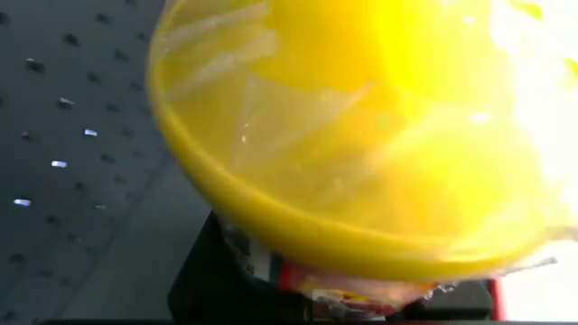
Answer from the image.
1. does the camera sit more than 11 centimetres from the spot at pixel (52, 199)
Yep.
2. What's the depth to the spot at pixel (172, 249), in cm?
Seen from the camera, the spot at pixel (172, 249) lies at a depth of 22.0 centimetres.
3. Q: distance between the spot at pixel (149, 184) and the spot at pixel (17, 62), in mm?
The vector from the spot at pixel (149, 184) to the spot at pixel (17, 62) has a length of 127 millimetres.
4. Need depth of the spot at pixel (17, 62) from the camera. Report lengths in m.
The range from the camera to the spot at pixel (17, 62) is 0.145 metres.
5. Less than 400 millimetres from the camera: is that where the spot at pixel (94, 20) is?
Yep.
